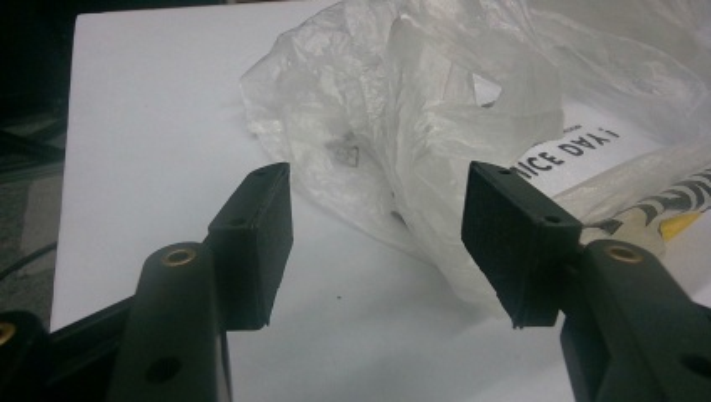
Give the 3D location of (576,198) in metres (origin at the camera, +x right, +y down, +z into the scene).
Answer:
(0.093, -0.001, 0.152)

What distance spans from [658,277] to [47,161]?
144.8cm

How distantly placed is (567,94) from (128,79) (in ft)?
1.140

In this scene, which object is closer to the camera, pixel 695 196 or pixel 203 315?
pixel 203 315

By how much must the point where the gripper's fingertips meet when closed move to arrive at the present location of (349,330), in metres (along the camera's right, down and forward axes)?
(-0.007, 0.058, 0.041)

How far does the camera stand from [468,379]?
140 mm

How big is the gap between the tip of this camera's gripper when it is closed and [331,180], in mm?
97

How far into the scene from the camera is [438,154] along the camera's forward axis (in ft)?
0.390

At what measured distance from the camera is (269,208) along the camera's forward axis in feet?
0.281

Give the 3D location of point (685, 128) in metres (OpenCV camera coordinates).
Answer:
(0.233, -0.052, 0.256)

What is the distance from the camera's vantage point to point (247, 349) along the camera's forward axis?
14.0cm

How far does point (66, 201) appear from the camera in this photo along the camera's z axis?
0.593 feet

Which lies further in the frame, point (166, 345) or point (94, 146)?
point (94, 146)

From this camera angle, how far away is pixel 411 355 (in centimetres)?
14.4

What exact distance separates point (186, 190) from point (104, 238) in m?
0.044

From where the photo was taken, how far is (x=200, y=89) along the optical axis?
26.5 centimetres

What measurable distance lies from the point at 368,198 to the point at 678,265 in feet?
0.557

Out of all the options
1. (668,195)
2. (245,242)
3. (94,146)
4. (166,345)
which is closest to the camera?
(166,345)

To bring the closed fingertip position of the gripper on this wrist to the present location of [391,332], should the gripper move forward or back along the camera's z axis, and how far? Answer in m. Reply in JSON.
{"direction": "forward", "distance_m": 0.043}

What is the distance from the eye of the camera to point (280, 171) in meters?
0.103

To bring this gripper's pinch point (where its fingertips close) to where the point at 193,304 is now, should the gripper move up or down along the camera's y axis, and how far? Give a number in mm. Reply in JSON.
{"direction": "down", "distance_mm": 22}

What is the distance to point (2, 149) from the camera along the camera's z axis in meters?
1.054

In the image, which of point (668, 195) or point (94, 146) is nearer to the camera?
point (668, 195)

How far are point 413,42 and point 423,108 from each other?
0.024 metres

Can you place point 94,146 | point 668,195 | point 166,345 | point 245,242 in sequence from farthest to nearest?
point 94,146 > point 668,195 > point 245,242 > point 166,345

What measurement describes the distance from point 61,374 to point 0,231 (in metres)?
1.220

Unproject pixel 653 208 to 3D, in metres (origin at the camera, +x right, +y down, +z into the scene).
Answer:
(0.111, 0.003, 0.134)
